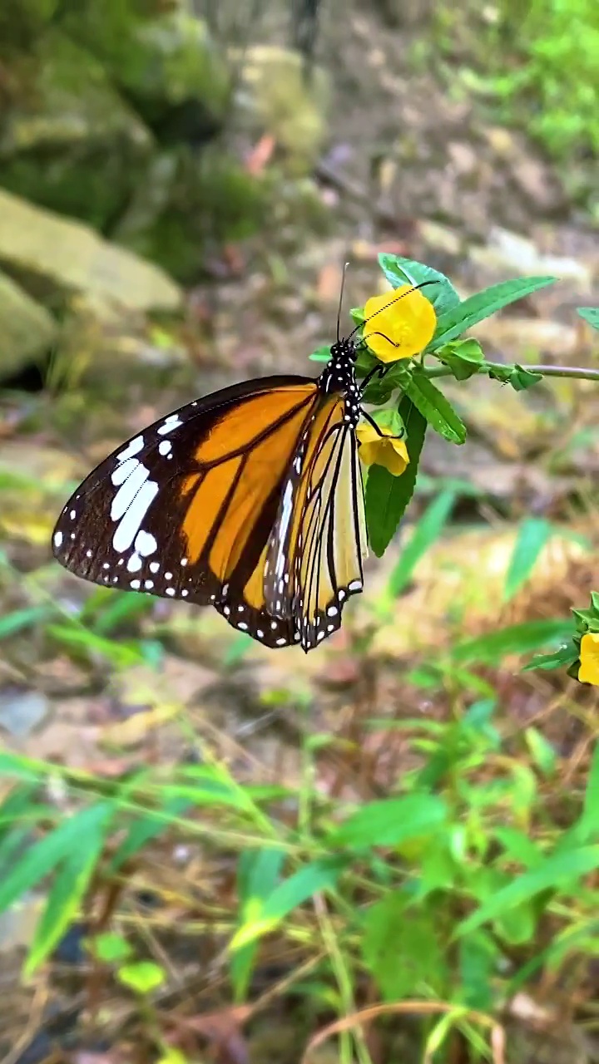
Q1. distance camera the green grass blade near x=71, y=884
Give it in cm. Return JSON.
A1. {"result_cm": 26.1}

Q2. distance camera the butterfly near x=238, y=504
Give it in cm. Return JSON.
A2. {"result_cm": 24.0}

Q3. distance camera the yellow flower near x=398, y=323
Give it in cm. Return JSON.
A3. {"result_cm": 17.7}

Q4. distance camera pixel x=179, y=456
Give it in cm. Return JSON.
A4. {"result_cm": 22.8}

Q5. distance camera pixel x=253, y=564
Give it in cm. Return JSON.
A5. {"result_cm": 24.3}

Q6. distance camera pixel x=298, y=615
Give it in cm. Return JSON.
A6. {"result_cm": 22.8}

